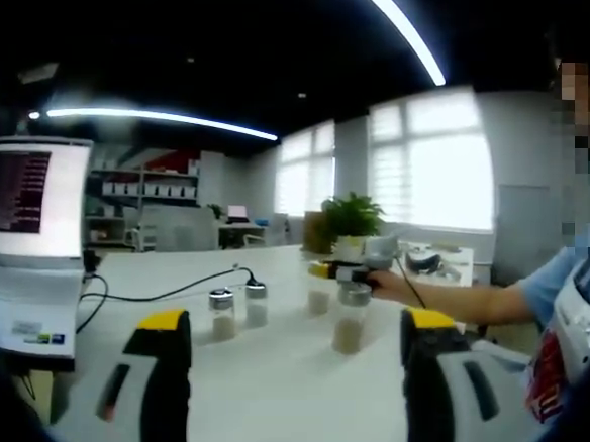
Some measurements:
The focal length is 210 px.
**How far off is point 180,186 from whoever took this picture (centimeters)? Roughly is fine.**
That's 454 cm.

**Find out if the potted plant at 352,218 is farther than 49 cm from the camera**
yep

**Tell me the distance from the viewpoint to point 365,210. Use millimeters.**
Its depth is about 1089 mm.

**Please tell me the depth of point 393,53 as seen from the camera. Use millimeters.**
It's 1711 mm away.

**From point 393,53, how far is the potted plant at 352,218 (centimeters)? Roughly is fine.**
Around 224 cm, point to point.

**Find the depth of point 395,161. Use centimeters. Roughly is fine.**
Depth: 249 cm.

